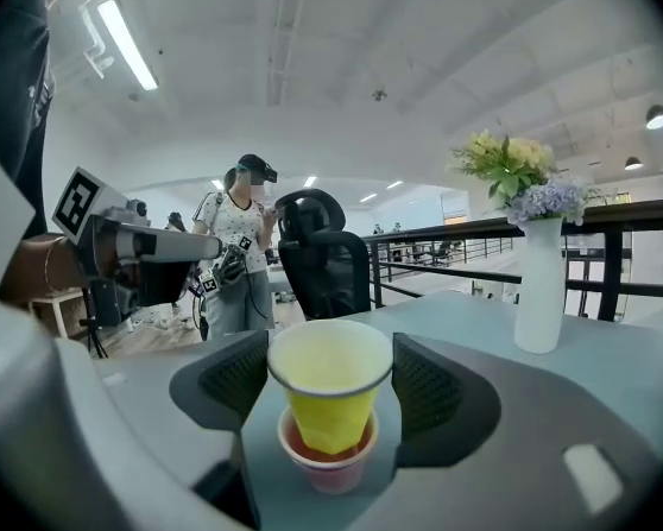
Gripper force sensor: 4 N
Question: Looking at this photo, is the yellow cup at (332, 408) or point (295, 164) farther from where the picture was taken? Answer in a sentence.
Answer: Ranking the yellow cup at (332, 408) and point (295, 164) by depth, the farther comes out as point (295, 164).

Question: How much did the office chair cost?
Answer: I can't tell the chair's price from a photo.

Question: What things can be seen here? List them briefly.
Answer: Cups, gripper, table, vase, flowers, chair, railing, person

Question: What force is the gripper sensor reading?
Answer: The gripper force sensor reads 4 N.

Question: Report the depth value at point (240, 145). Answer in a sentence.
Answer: The range from the camera to point (240, 145) is 231 cm.

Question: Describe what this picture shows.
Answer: A gripper holds a cup at another cup on a table, with a vase of flowers to the right and a person wearing a headset standing behind.

